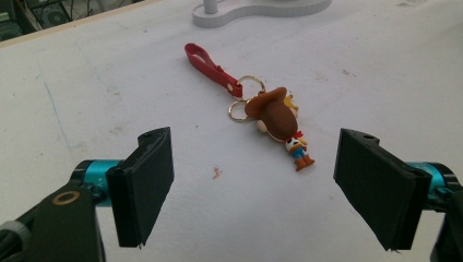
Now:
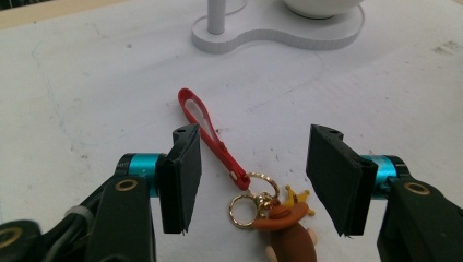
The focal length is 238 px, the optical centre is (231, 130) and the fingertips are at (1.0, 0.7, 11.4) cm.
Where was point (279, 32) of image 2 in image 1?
[262, 6]
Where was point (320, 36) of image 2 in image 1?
[296, 4]
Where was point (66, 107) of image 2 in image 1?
[101, 69]
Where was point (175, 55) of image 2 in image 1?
[180, 32]
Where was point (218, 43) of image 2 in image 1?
[214, 17]
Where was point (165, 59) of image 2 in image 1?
[173, 35]
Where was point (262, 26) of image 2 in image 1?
[248, 4]
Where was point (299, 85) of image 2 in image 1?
[282, 38]
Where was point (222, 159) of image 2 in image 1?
[220, 80]
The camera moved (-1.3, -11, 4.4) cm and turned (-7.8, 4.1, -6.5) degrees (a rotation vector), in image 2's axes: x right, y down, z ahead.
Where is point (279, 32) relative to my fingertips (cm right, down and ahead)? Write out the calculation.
Same point in image 1: (262, 6)
Lens distortion: small
Without the rotation = (262, 6) rotated by (7.8, -4.1, 6.5) degrees = (263, -33)
Disparity in y = -33 - 32 = -65 px
Pixels from centre = -33 - 130 = -163 px
Depth = (focal length * move down - pixels from centre * move ahead) / disparity = (238 * (-11) - (-163) * 4.4) / (-65) = (-2618 - (-717.2)) / (-65) = -1900.8 / (-65) = 29.2 cm
Right of the camera ~ 5.8 cm
Down from the camera ~ -12.2 cm
Offset = (right, down, depth) - fingertips = (5.8, -12.2, 29.2) - (1.0, 0.7, 11.4) = (4.8, -12.9, 17.8) cm
Between the fingers? no
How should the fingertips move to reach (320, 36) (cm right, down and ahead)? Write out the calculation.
Same point in image 1: (296, 4)
Lens distortion: small
Without the rotation = (296, 4) rotated by (7.8, -4.1, 6.5) degrees = (299, -30)
Disparity in y = -30 - 36 = -66 px
Pixels from centre = -30 - 130 = -160 px
Depth = (focal length * move down - pixels from centre * move ahead) / disparity = (238 * (-11) - (-160) * 4.4) / (-66) = (-2618 - (-704)) / (-66) = -1914 / (-66) = 29.0 cm
Right of the camera ~ 11.0 cm
Down from the camera ~ -11.6 cm
Offset = (right, down, depth) - fingertips = (11.0, -11.6, 29.0) - (1.0, 0.7, 11.4) = (10.0, -12.3, 17.6) cm
Between the fingers? no
